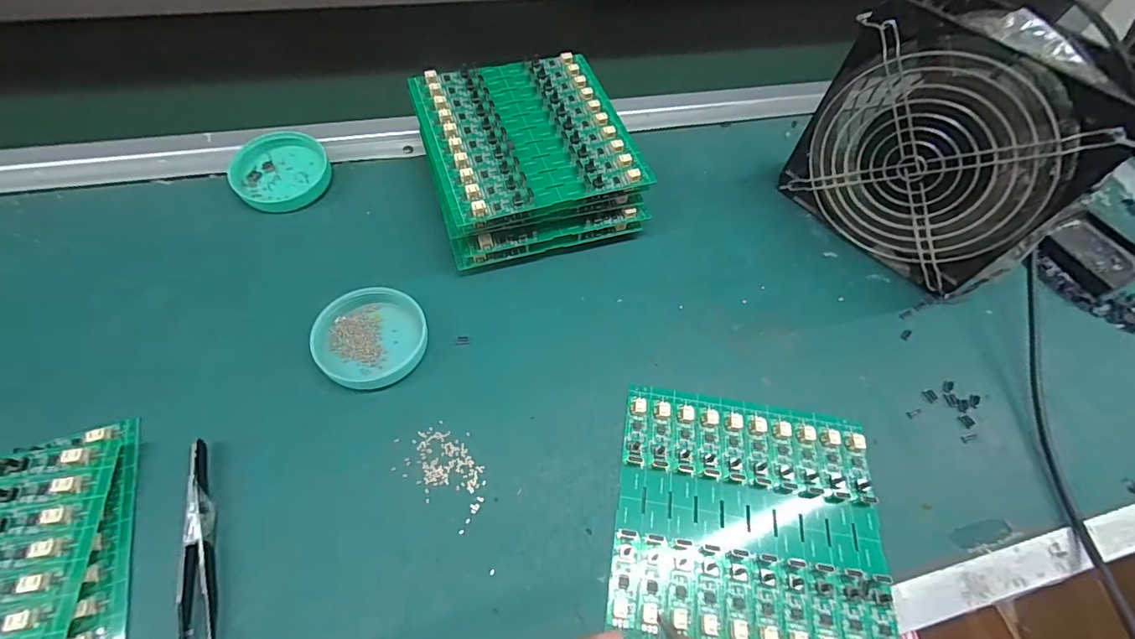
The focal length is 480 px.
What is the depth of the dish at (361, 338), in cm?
29.6
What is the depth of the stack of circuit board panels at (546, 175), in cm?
35.4
